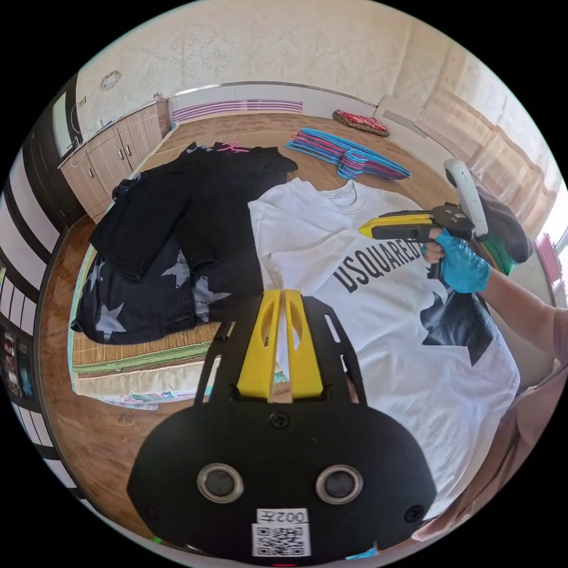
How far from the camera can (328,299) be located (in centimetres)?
24.7

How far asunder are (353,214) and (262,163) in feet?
0.88

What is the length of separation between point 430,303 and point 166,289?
0.49m

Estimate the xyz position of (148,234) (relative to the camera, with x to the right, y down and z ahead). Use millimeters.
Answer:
(-293, -116, 267)

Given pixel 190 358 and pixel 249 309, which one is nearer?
pixel 249 309

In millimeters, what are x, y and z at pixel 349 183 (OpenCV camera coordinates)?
(192, -325, 432)

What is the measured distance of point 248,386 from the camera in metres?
0.06

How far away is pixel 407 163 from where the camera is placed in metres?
0.85

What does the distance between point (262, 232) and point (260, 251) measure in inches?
1.52

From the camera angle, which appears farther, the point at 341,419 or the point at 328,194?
the point at 328,194

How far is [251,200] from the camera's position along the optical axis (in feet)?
1.10

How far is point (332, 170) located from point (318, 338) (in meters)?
0.61

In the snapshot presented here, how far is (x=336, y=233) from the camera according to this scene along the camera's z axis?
1.048 ft

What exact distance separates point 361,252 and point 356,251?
0.01 metres

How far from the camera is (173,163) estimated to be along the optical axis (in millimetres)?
411

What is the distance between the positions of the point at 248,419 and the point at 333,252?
28.7cm

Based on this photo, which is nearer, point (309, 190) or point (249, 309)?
point (249, 309)

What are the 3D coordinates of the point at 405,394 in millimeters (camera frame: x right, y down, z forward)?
(176, 157, 181)

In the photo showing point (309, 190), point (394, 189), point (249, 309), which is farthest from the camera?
point (394, 189)

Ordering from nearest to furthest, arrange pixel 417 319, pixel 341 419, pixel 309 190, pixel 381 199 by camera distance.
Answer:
1. pixel 341 419
2. pixel 417 319
3. pixel 309 190
4. pixel 381 199

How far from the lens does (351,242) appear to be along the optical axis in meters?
0.31

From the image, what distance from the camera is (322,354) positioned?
0.07 meters

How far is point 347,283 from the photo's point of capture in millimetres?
263
